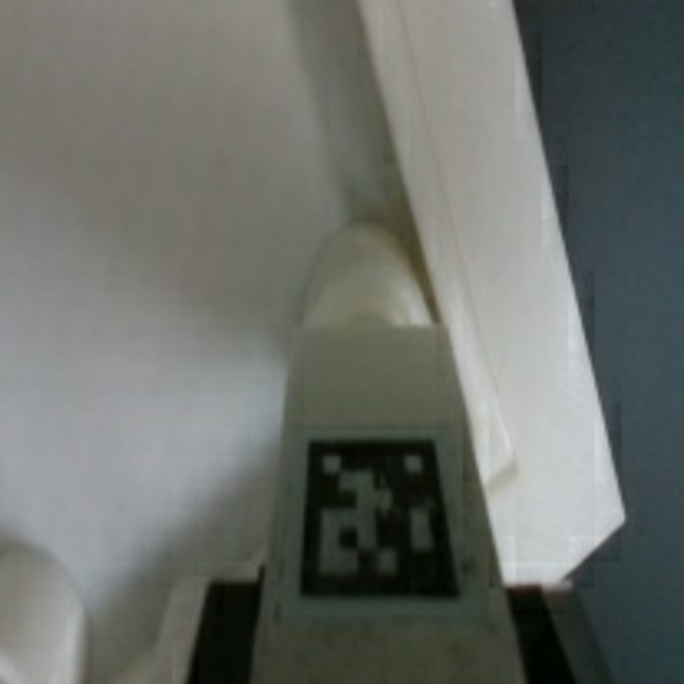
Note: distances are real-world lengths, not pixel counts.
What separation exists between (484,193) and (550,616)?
0.181ft

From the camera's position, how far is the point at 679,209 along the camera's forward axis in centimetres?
14.5

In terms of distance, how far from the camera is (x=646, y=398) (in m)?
0.15

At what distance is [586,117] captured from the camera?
0.14 metres

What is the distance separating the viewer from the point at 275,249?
5.55 inches

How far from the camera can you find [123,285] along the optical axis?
142mm

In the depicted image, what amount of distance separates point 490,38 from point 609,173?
5.5 cm

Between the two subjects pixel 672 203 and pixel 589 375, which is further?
pixel 672 203

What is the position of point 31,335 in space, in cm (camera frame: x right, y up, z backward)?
(-8.6, 0.1, -14.4)

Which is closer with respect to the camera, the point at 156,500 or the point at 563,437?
the point at 563,437

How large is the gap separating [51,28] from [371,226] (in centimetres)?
8.6

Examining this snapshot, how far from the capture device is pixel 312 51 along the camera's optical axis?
13.2 centimetres

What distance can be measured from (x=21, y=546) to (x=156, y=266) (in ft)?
0.21

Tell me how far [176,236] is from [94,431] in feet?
0.14

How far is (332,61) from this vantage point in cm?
13.3

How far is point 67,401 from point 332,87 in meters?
0.09

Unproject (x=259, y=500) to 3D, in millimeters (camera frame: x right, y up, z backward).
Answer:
(-24, -26, -153)

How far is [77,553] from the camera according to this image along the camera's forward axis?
0.510 ft

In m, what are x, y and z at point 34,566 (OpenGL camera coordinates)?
(-0.088, -0.036, -0.149)

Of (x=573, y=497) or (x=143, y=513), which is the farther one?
(x=143, y=513)

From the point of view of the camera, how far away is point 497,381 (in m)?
0.12
